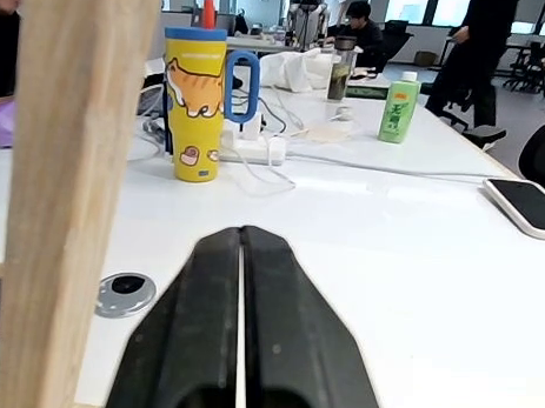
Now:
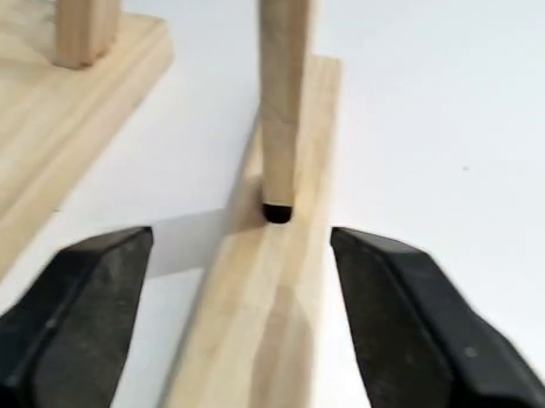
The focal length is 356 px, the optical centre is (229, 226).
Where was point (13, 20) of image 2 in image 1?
out of view
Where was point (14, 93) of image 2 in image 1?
out of view
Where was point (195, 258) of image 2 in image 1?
out of view
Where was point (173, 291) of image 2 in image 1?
out of view
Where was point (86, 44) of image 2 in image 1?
out of view
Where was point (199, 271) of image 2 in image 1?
out of view
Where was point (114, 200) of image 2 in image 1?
out of view
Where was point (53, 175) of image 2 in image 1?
out of view
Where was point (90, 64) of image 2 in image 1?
out of view
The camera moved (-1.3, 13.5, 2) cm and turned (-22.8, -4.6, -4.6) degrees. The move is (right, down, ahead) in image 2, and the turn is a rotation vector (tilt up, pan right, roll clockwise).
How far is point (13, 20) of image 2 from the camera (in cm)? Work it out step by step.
In image 1: out of view, so can't triangulate
Estimated depth ≈ 20.3 cm
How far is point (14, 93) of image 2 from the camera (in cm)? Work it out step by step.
In image 1: out of view, so can't triangulate
Estimated depth ≈ 16.0 cm
